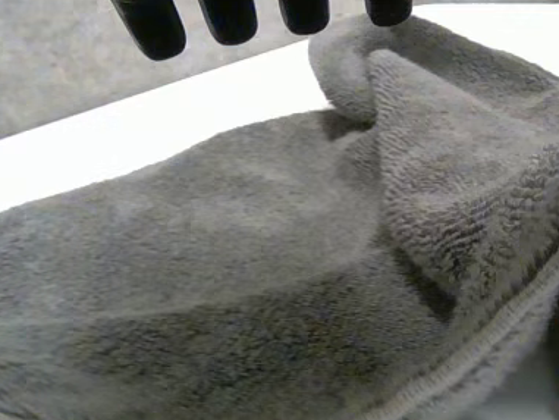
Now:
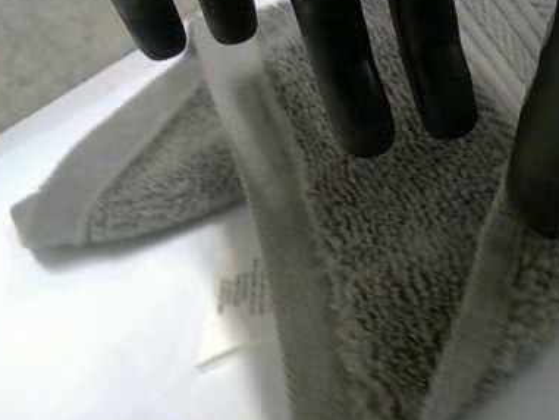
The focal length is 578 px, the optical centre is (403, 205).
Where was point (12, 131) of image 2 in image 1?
out of view
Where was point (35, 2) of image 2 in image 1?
out of view
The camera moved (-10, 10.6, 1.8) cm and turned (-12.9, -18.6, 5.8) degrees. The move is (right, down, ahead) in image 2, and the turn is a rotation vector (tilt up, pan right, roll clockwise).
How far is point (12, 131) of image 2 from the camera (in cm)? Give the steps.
In image 1: out of view, so can't triangulate
Depth ≈ 54.4 cm
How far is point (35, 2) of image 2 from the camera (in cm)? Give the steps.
In image 1: out of view, so can't triangulate
Depth ≈ 54.5 cm
